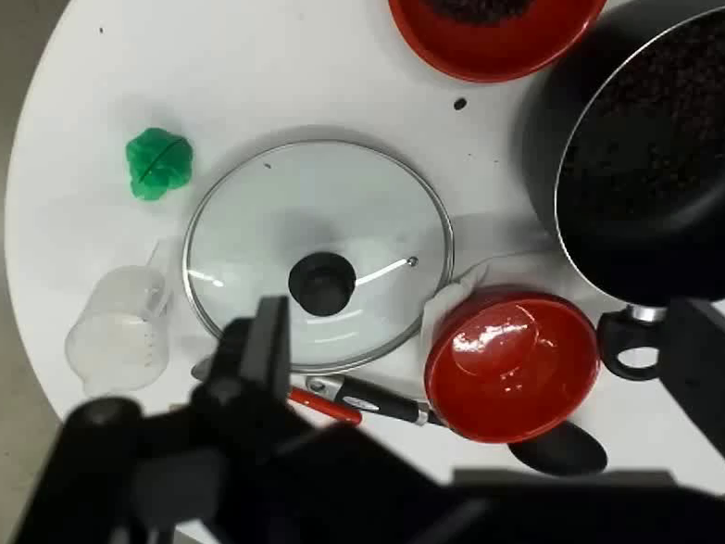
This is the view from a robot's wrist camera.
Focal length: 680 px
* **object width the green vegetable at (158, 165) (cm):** 4.9
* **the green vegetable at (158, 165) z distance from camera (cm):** 51.2
